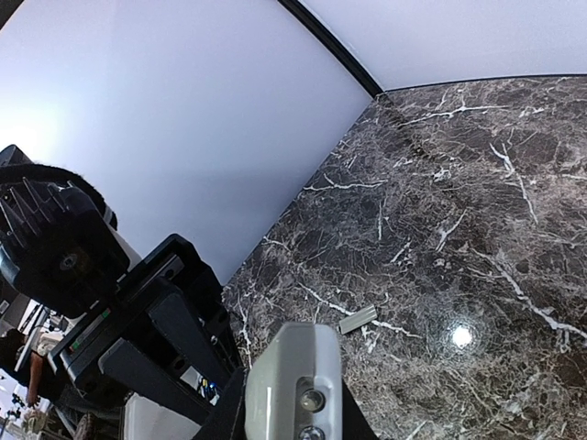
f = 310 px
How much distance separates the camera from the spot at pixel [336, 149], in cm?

79.7cm

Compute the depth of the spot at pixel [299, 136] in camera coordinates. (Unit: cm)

81.3cm

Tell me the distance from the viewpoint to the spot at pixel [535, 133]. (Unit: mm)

332mm

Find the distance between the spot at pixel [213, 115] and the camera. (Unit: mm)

731mm

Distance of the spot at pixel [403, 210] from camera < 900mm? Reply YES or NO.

YES

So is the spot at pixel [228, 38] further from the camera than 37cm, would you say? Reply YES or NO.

YES

